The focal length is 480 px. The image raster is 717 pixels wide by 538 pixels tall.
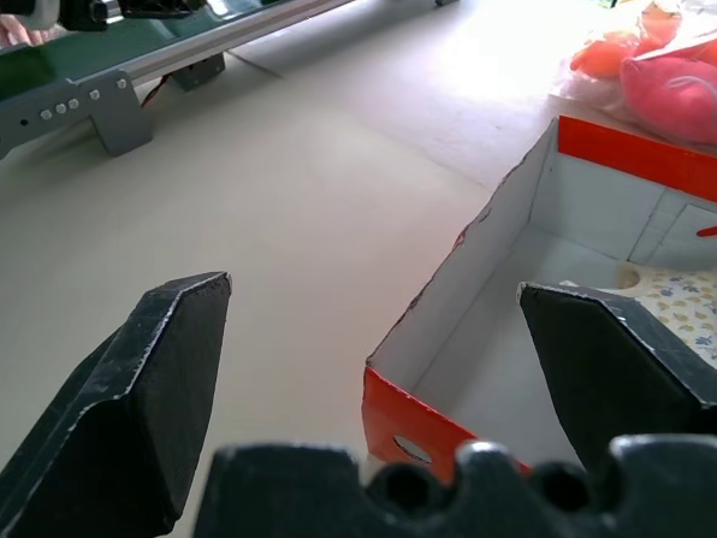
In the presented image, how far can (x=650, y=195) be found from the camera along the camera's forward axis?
0.258 meters

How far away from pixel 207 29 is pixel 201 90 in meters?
0.078

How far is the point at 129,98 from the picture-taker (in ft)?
1.198

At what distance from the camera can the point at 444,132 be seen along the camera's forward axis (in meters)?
0.403

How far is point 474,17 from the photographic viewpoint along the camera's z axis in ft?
1.802

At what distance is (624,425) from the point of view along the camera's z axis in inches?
2.77

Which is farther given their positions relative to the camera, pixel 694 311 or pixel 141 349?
pixel 694 311

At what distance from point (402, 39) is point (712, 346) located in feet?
1.423

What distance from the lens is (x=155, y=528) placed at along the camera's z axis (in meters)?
0.066

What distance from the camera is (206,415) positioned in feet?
0.267

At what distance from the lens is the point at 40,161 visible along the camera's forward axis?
1.248 feet

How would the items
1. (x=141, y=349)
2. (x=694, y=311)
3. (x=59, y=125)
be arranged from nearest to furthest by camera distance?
(x=141, y=349)
(x=694, y=311)
(x=59, y=125)

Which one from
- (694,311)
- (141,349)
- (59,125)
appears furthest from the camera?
(59,125)

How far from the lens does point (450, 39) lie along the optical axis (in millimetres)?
512

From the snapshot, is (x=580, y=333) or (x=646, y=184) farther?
(x=646, y=184)

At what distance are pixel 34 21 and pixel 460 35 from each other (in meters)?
0.402

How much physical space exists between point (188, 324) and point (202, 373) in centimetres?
1.1

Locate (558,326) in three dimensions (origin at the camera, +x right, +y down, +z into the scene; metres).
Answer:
(0.037, 0.011, 0.089)

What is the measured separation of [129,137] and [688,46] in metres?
0.422

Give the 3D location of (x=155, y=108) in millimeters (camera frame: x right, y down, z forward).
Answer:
(-188, -149, 434)

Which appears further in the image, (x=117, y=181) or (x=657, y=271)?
(x=117, y=181)

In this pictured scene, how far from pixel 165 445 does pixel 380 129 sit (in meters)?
0.379

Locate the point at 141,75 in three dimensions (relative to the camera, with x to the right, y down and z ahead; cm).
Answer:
(-16.9, -15.1, 36.3)
